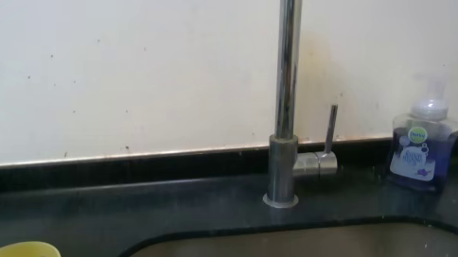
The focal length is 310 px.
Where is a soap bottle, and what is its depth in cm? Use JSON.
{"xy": [425, 132], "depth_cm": 42.6}
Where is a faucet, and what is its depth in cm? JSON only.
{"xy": [290, 164], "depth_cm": 41.4}
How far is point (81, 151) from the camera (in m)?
0.492
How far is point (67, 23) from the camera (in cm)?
41.7
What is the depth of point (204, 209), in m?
0.437
